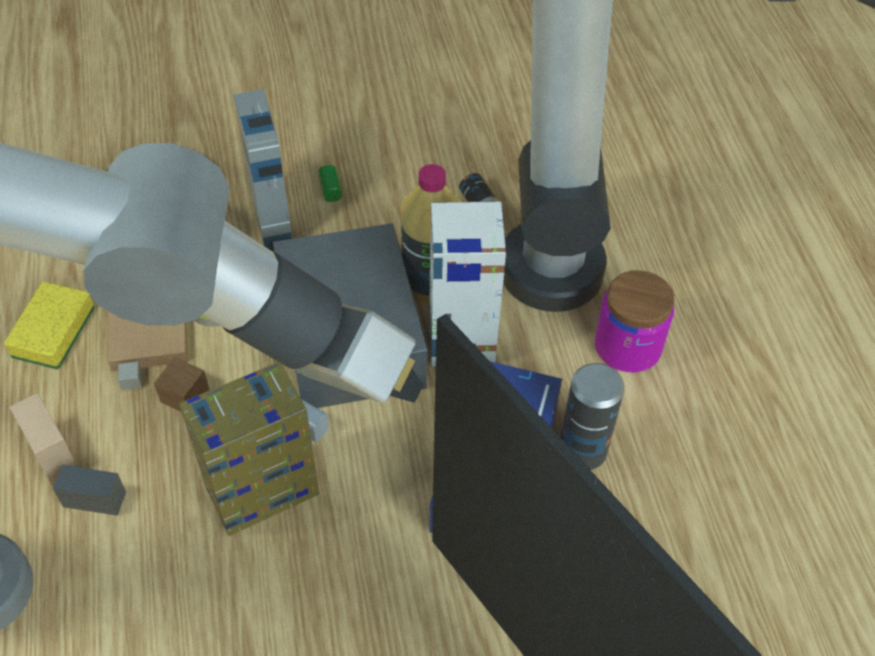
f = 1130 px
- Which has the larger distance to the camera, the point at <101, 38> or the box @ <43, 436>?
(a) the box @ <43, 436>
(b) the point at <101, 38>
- b
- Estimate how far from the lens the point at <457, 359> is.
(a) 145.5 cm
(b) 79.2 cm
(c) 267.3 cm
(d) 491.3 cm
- b
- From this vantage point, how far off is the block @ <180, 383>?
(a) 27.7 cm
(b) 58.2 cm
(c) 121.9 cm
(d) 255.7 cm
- c
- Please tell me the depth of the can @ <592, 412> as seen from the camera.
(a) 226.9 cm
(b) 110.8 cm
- b
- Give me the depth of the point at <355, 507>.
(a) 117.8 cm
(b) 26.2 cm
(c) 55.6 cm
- a
